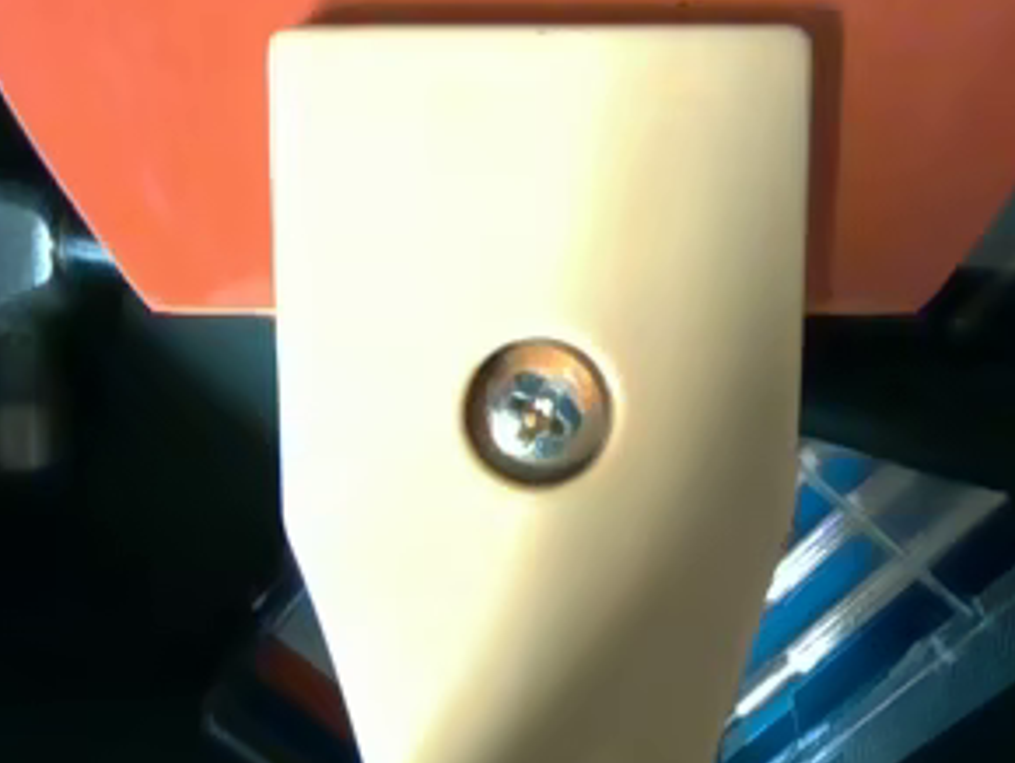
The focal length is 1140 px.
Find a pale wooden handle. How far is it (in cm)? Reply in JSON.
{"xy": [540, 180], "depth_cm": 6.3}
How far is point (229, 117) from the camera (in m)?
0.068
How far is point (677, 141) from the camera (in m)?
0.063
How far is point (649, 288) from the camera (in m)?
0.065
